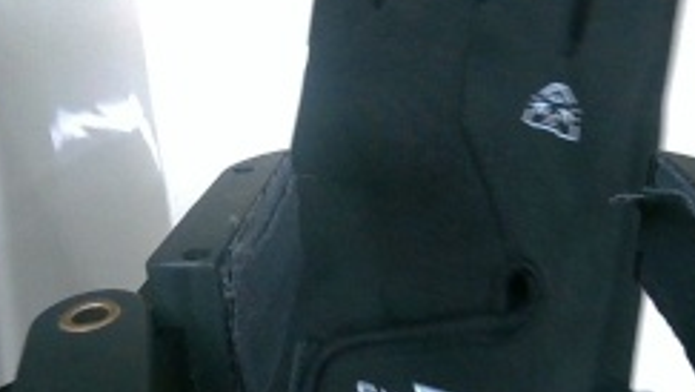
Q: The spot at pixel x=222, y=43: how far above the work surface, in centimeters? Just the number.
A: 0.0
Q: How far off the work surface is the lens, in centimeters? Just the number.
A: 18.5
